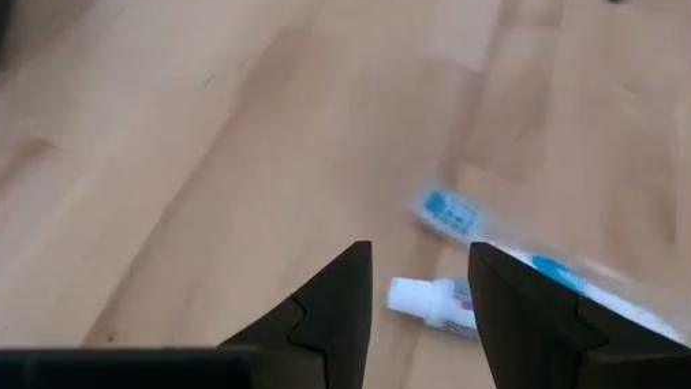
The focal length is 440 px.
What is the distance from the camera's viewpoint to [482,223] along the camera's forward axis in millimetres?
230

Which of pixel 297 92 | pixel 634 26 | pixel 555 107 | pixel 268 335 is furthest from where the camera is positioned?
pixel 634 26

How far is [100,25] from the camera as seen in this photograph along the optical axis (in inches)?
11.01

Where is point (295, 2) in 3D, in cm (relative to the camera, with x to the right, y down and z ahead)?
(-3.4, -13.4, 31.0)

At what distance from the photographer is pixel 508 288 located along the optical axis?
0.078 m

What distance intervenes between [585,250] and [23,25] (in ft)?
1.158

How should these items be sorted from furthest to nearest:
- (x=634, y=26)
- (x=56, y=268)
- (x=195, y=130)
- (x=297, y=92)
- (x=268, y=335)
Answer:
(x=634, y=26), (x=297, y=92), (x=195, y=130), (x=56, y=268), (x=268, y=335)

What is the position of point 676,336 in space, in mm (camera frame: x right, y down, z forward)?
(177, 76, 221)

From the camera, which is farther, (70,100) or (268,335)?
(70,100)

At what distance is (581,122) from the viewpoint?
291mm

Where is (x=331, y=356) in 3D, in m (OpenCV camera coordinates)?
(-0.002, 0.023, 0.064)

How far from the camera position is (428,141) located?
26.7 cm

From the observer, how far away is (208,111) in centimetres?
25.9

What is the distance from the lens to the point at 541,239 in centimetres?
24.4

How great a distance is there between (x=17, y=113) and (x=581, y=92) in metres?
0.348

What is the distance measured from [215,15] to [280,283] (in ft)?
0.607

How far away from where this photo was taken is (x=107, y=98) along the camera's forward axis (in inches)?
10.06

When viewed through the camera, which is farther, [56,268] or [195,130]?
[195,130]

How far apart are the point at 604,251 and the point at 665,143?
0.112 metres

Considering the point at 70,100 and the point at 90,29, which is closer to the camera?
the point at 70,100

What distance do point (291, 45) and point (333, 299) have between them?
0.805ft

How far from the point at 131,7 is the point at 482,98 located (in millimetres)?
233

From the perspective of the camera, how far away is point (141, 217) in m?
0.226
